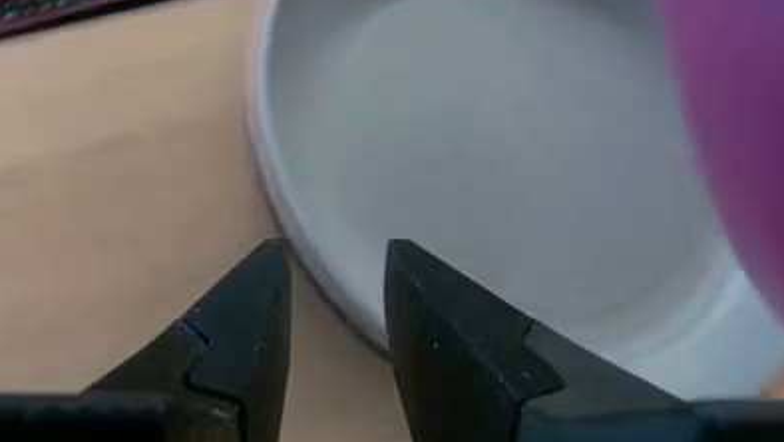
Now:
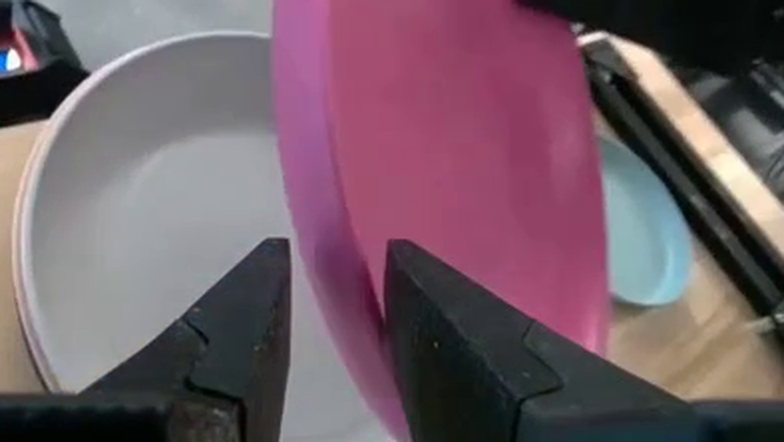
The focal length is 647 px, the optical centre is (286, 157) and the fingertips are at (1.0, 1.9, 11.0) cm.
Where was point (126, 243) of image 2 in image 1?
[350, 105]
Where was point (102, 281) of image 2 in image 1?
[332, 142]
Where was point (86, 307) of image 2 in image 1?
[320, 166]
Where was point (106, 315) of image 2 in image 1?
[340, 175]
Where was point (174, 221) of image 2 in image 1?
[397, 85]
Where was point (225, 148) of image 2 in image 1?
[441, 5]
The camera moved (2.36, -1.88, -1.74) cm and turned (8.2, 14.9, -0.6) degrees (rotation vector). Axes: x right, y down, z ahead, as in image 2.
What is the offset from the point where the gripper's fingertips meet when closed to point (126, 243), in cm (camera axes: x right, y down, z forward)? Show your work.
Match in image 1: (350, 105)
Lens distortion: small
Without the rotation = (350, 105) rotated by (-8.2, -14.9, 0.6) degrees = (180, 198)
Shift in x = 180 - 126 = 54 px
Pixels from centre = 180 - 286 = -106 px
Depth = (focal length × move right - pixels from centre × move ahead) / shift = (647 × 2.36 - (-106) × (-1.74)) / 54 = (1526.92 - 184.44) / 54 = 1342.48 / 54 = 24.9 cm
Right of the camera = (x - centre x) × depth / focal length = (126 - 286) × 24.9 / 647 = -6.2 cm
Down from the camera = (y - centre y) × depth / focal length = (243 - 157) × 24.9 / 647 = 3.3 cm
Offset = (right, down, depth) - fingertips = (-6.2, 3.3, 24.9) - (1.0, 1.9, 11.0) = (-7.2, 1.4, 13.9) cm
Between the fingers? no
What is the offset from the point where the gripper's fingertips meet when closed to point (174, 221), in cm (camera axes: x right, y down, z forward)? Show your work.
Match in image 1: (397, 85)
Lens distortion: small
Without the rotation = (397, 85) rotated by (-8.2, -14.9, 0.6) degrees = (227, 179)
Shift in x = 227 - 174 = 53 px
Pixels from centre = 227 - 286 = -59 px
Depth = (focal length × move right - pixels from centre × move ahead) / shift = (647 × 2.36 - (-59) × (-1.74)) / 53 = (1526.92 - 102.66) / 53 = 1424.26 / 53 = 26.9 cm
Right of the camera = (x - centre x) × depth / focal length = (174 - 286) × 26.9 / 647 = -4.7 cm
Down from the camera = (y - centre y) × depth / focal length = (221 - 157) × 26.9 / 647 = 2.7 cm
Offset = (right, down, depth) - fingertips = (-4.7, 2.7, 26.9) - (1.0, 1.9, 11.0) = (-5.7, 0.8, 15.9) cm
Between the fingers? no
